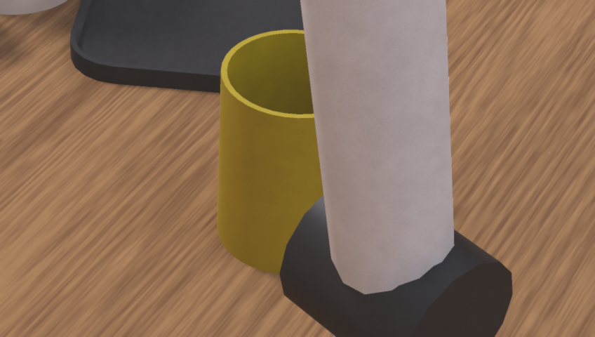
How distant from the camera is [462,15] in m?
1.033

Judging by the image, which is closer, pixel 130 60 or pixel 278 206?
pixel 278 206

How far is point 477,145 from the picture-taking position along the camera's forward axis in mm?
927

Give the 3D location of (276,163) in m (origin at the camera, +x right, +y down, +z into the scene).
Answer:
(-0.011, -0.003, 0.788)

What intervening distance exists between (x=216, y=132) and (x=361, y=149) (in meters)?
0.395

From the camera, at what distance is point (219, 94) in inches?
37.53

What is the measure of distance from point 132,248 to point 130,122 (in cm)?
11.0

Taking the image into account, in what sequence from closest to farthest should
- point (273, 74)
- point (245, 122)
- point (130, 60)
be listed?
point (245, 122) → point (273, 74) → point (130, 60)

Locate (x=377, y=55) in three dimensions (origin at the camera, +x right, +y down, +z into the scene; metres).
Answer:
(0.025, -0.035, 0.503)

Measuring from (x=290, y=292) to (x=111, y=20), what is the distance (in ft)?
1.377

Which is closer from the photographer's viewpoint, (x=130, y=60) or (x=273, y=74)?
(x=273, y=74)

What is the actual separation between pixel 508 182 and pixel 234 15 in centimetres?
22.1

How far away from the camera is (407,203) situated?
554 mm

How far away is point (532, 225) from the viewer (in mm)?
874

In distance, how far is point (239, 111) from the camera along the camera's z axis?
78.2cm

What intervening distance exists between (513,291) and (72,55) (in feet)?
1.021

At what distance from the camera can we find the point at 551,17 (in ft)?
3.401

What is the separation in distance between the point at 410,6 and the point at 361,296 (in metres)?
0.139

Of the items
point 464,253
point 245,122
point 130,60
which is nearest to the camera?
point 464,253

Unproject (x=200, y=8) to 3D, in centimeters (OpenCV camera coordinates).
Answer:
(-6.2, -10.1, 101.8)

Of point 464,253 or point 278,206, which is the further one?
point 278,206

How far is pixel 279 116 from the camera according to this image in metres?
0.770

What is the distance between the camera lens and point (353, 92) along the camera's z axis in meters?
0.517
